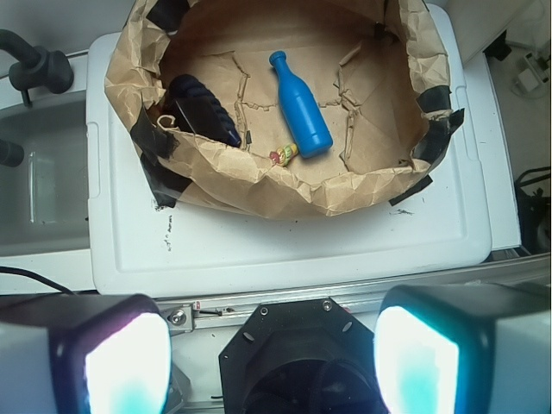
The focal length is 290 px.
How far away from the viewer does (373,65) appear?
1.093ft

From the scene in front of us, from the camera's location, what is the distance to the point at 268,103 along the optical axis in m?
0.344

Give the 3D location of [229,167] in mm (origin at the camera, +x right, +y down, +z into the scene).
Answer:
(-26, -35, 228)

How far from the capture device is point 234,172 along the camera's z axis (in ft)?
0.745

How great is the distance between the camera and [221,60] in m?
0.347

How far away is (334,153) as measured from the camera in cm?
33.7

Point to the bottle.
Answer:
(299,108)

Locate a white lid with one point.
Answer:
[285,250]

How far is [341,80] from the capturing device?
1.110 ft

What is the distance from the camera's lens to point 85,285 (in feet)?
1.202

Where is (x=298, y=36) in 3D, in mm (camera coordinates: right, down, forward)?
(45, -216, 344)

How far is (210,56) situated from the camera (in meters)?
0.346
